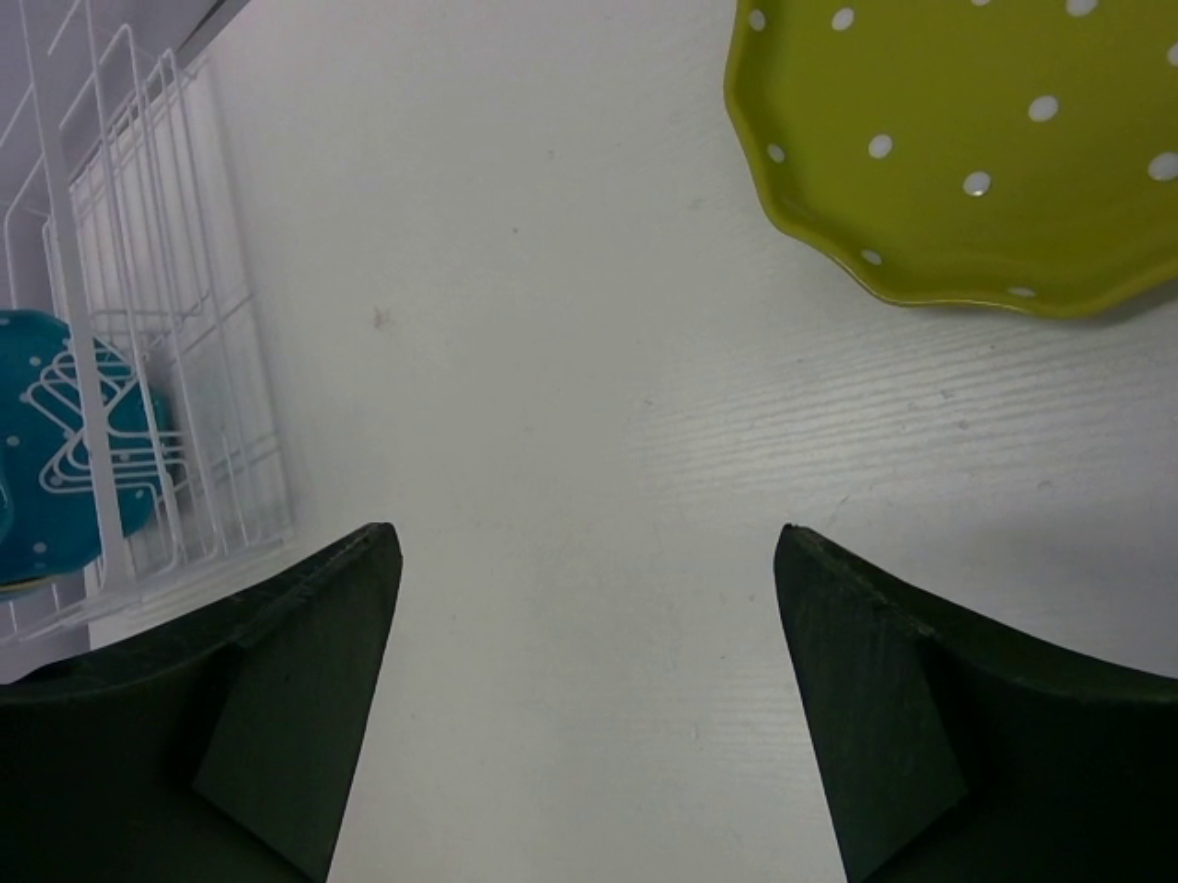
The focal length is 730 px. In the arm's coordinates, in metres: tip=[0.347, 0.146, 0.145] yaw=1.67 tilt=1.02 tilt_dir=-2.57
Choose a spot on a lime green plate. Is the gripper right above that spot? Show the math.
Lime green plate: at (976, 151)
Going straight down, the gripper lands at: (822, 497)
Gap right in the picture ≈ 0.054 m
Gap up in the picture ≈ 0.110 m
Picture right, in the arm's axes = (cos(yaw), sin(yaw)) = (cos(1.67), sin(1.67)) = (-0.099, 0.995)
Picture up, in the arm's axes = (-sin(yaw), cos(yaw)) = (-0.995, -0.099)
Move = gap right × picture right + gap up × picture up = 0.054 × (-0.099, 0.995) + 0.110 × (-0.995, -0.099) = (-0.115, 0.043) m
Goal = tip + move = (0.347, 0.146) + (-0.115, 0.043) = (0.232, 0.189) m
Distance to move = √((-0.115)² + 0.043²) = 0.123 m
Lined up (within 0.02 m)? 0.123 ≥ 0.02, so no
